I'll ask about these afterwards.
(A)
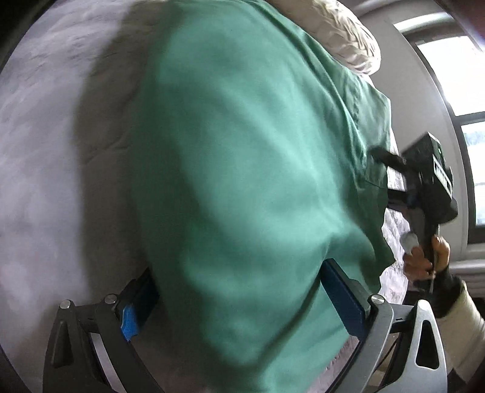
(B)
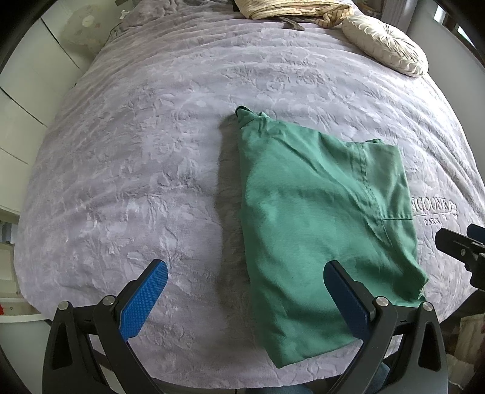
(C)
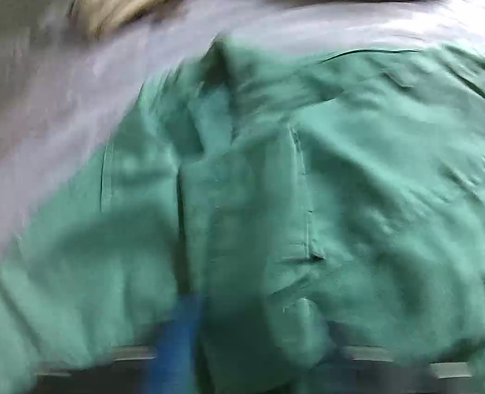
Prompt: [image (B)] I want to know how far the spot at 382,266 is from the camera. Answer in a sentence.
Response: The depth of the spot at 382,266 is 0.17 meters.

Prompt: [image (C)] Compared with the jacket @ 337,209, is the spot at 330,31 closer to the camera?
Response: no

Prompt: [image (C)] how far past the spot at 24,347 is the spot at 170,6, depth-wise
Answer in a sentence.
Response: The depth gap between the spot at 24,347 and the farther spot at 170,6 is 0.31 meters.

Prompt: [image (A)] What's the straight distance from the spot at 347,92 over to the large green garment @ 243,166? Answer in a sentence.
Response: Measured in 3D, the distance from the spot at 347,92 to the large green garment @ 243,166 is 0.16 meters.

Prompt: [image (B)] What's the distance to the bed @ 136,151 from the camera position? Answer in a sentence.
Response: Measured from the camera, the bed @ 136,151 is 0.31 meters away.

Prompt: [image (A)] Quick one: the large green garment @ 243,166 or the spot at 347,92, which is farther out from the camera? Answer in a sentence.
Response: Measured from the camera, the farther of the spot at 347,92 and the large green garment @ 243,166 is the spot at 347,92.

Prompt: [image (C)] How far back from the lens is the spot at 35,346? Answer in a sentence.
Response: Looking through the camera, the spot at 35,346 is about 0.16 meters away.

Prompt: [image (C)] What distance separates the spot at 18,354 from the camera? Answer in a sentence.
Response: Seen from the camera, the spot at 18,354 lies at a depth of 0.16 meters.

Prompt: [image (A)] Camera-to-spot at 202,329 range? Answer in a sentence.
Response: The camera sees the spot at 202,329 at a depth of 0.07 meters.

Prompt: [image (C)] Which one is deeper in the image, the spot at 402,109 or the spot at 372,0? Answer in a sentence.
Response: As for the spot at 372,0 and the spot at 402,109, the farther away is the spot at 372,0.

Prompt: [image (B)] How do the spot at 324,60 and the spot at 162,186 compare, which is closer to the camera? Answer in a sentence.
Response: Looking at the spot at 324,60 and the spot at 162,186, the camera sits closer to the spot at 162,186.

